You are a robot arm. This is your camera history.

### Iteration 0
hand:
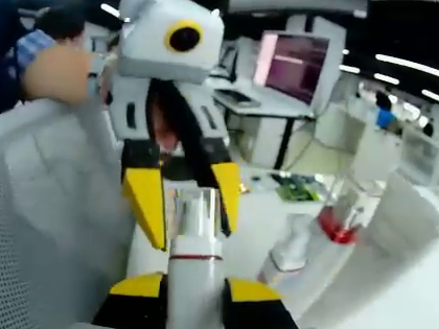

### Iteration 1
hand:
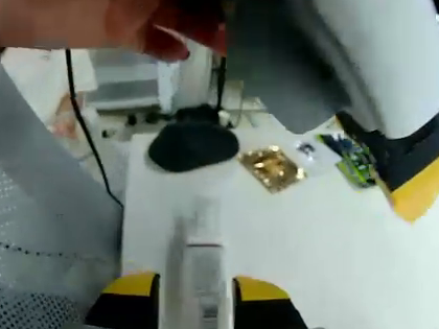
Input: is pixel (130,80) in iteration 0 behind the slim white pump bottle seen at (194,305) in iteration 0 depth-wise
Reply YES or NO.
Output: YES
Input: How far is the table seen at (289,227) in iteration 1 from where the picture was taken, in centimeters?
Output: Approximately 19.0 centimeters.
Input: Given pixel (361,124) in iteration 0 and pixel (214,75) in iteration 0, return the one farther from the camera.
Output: I'd go with pixel (361,124) in iteration 0.
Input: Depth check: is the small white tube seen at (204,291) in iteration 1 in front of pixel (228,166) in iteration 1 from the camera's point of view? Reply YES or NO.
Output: YES
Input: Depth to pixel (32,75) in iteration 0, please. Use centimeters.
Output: 17.6 centimeters from the camera.
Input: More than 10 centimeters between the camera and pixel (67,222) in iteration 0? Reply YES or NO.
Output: YES
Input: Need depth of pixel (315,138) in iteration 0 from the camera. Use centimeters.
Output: The depth is 333.4 centimeters.
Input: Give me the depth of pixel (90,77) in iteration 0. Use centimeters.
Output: It's roughly 21.4 centimeters from the lens.
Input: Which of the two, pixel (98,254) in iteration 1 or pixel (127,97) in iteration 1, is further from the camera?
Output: Pixel (127,97) in iteration 1 is the more distant one.
